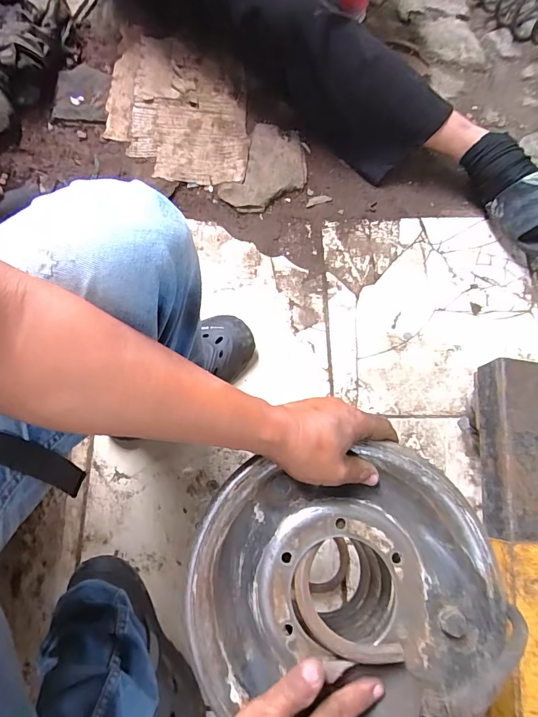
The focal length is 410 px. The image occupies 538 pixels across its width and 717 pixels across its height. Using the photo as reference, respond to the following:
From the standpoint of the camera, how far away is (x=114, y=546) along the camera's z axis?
2.077 feet

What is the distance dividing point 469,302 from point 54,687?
81.6 centimetres

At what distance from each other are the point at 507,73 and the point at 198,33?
0.675 m

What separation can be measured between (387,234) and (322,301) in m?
0.195

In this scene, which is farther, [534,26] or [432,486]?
[534,26]

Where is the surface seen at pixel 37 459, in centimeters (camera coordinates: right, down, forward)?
(-19.3, 8.3, 33.7)

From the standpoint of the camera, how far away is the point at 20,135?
78.9 cm

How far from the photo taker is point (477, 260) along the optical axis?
2.623ft

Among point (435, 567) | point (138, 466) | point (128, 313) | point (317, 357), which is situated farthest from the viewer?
point (317, 357)

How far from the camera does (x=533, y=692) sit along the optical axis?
1.538 ft

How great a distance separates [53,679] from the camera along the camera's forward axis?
0.441 m

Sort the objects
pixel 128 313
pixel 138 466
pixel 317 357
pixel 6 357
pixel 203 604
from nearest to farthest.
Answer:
1. pixel 6 357
2. pixel 128 313
3. pixel 203 604
4. pixel 138 466
5. pixel 317 357

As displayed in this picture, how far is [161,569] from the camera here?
2.079 feet

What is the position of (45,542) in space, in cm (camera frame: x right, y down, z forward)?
(-34.5, 28.1, 62.9)

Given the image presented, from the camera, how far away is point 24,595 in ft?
1.989

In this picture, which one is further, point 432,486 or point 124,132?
point 124,132

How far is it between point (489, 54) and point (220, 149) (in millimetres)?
646

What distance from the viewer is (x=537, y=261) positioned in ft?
2.609

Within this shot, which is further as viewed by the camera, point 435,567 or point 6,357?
point 435,567

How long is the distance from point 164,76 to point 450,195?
655 millimetres

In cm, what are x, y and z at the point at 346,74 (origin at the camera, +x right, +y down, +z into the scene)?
(13.5, -50.1, 70.9)

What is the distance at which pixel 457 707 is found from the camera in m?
0.324

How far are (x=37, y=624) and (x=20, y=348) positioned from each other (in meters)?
0.571
